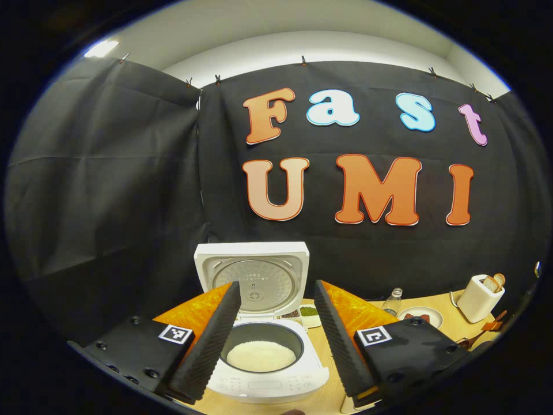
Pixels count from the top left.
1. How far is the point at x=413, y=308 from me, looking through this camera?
Around 47.0 cm
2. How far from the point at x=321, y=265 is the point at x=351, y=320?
Around 67.7 cm
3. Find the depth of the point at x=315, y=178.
Around 71.9 cm
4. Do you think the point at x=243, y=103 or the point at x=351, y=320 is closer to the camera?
The point at x=351, y=320
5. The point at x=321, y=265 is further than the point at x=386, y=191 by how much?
Around 12.5 cm
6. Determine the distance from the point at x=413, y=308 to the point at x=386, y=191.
Around 55.2 cm
